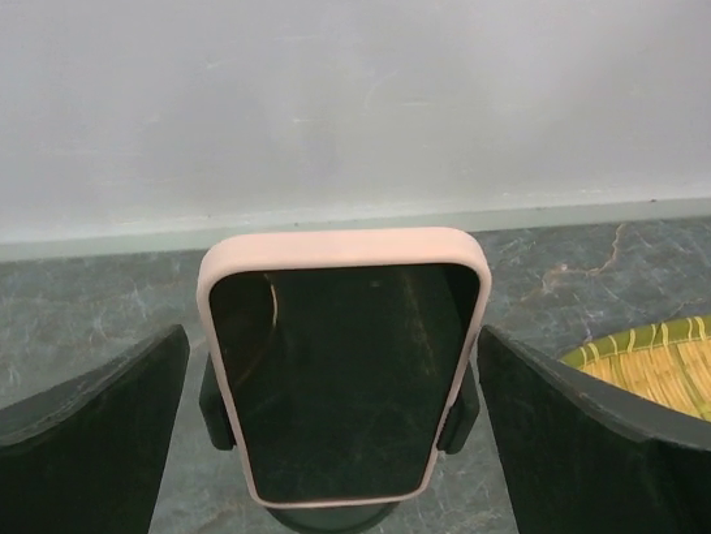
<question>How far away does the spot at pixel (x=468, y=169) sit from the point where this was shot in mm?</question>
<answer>435 millimetres</answer>
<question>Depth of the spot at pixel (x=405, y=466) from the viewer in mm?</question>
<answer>194 millimetres</answer>
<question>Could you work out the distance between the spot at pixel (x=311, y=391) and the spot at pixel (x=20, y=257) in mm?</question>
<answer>407 millimetres</answer>
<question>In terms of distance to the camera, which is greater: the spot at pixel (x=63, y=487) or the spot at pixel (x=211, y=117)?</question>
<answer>the spot at pixel (x=211, y=117)</answer>
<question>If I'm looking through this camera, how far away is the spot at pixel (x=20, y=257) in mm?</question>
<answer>442 millimetres</answer>
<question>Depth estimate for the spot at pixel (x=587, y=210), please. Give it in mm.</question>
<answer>466 millimetres</answer>
